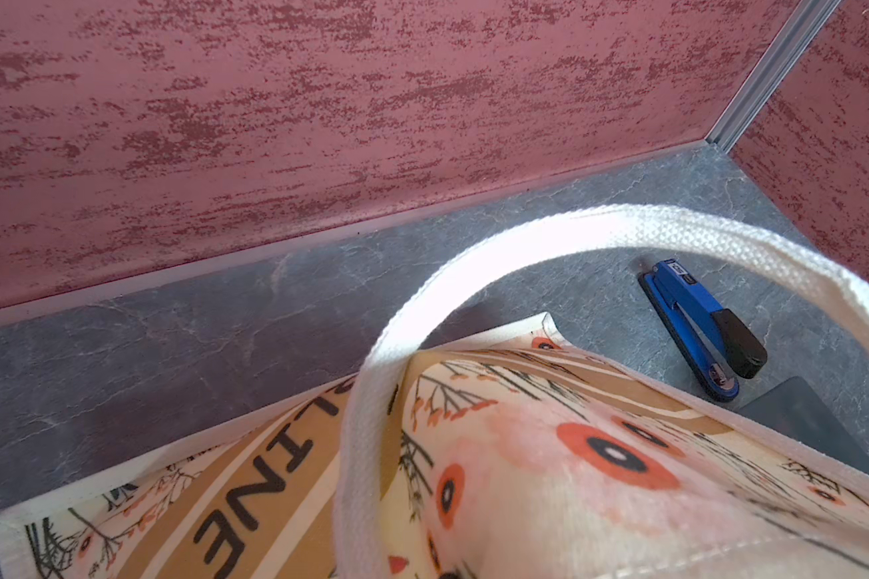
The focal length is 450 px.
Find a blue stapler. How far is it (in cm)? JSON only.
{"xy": [684, 303], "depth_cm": 47.8}
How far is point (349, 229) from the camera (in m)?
0.468
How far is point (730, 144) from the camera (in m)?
0.736
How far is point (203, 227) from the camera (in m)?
0.410
